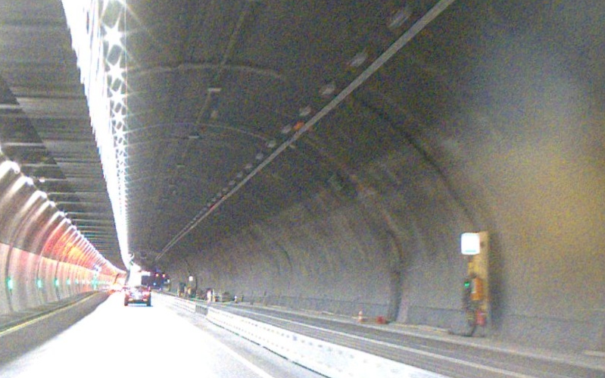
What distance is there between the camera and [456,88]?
3135 cm

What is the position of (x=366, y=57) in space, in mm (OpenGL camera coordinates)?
(1635, 3247, -32658)

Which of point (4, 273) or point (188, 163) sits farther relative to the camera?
point (188, 163)

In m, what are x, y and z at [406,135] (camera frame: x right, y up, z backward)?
(3.14, 1.54, -38.29)

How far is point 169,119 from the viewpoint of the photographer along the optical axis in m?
51.1

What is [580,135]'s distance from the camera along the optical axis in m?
27.6

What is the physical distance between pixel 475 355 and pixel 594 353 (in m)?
2.70

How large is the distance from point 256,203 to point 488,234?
4136 centimetres

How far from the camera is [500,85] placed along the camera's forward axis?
29.2m

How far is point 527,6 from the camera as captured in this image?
2422 centimetres

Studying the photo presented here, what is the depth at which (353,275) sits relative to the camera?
6072 centimetres

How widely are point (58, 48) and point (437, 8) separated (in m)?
8.77

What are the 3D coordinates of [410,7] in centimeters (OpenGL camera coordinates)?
(233, 380, -2773)

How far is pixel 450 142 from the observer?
35.7m

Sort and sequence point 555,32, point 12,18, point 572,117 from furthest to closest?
point 572,117
point 555,32
point 12,18

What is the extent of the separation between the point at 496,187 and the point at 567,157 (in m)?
5.64

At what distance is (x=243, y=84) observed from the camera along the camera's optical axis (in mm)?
41931

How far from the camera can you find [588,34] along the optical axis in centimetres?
2367

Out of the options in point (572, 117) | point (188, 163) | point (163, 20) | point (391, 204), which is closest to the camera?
point (572, 117)

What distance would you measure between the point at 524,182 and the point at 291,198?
33.3m

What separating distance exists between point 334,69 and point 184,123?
17.6 meters

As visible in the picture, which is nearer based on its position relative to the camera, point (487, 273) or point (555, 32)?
point (555, 32)

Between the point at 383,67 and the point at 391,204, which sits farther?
the point at 391,204
